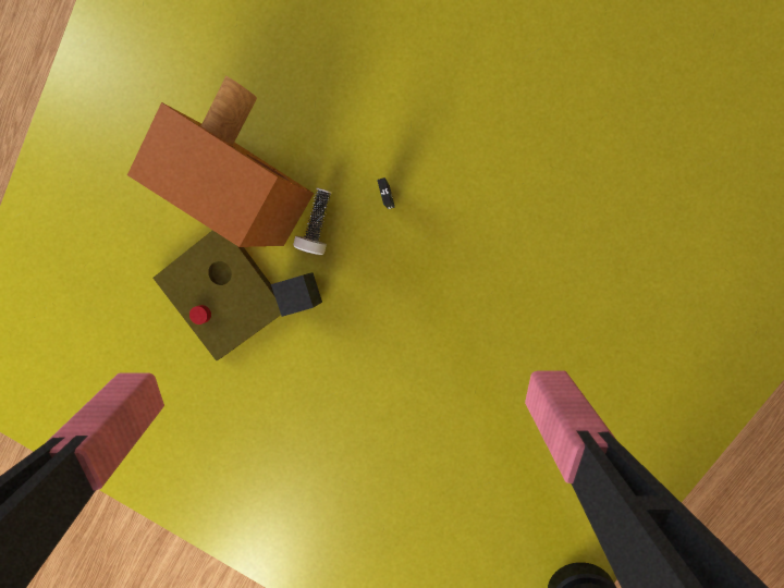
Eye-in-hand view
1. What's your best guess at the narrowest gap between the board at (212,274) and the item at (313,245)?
Around 6.2cm.
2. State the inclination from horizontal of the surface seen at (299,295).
Around 0°.
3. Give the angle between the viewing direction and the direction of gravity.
Around 9°.
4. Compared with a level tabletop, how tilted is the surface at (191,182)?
Around 0°.
